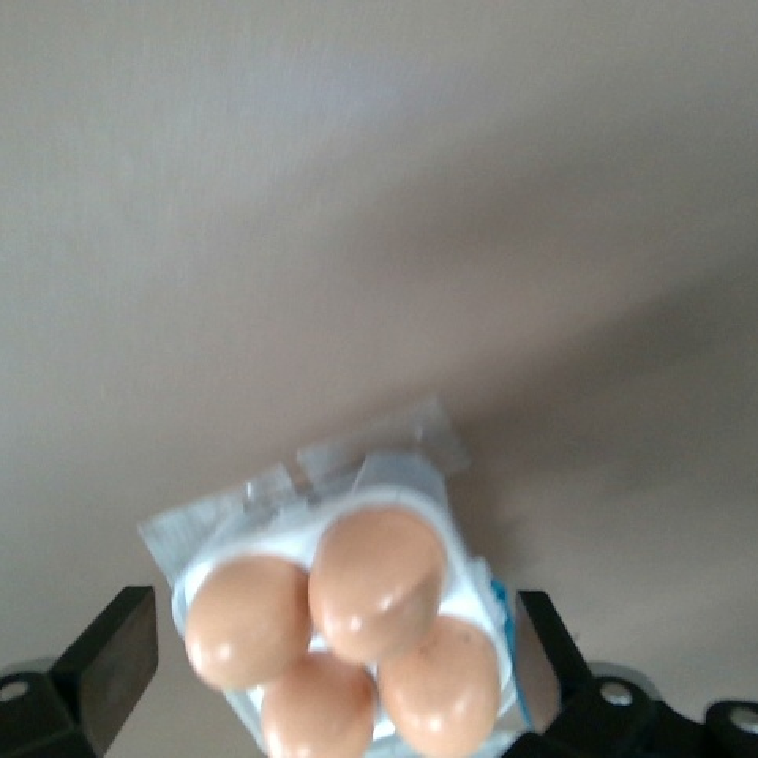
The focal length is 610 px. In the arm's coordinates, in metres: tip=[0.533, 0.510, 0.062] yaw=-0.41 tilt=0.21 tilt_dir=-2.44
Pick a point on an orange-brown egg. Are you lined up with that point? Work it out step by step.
Orange-brown egg: at (248, 616)
Going straight down, the gripper lands at: (345, 582)
Offset right in the picture ≈ -0.031 m
Offset up in the picture ≈ -0.016 m
Picture right, in the arm's axes = (cos(yaw), sin(yaw)) = (cos(-0.41), sin(-0.41)) = (0.917, -0.399)
Picture up, in the arm's axes = (-sin(yaw), cos(yaw)) = (0.399, 0.917)
Move = offset right · picture right + offset up · picture up = -0.031 · (0.917, -0.399) + (-0.016) · (0.399, 0.917) = (-0.035, -0.002) m
Goal = tip + move = (0.533, 0.510) + (-0.035, -0.002) = (0.498, 0.508) m
Distance to move = √((-0.035)² + (-0.002)²) = 0.035 m
Lined up (within 0.02 m)? 0.035 ≥ 0.02, so no
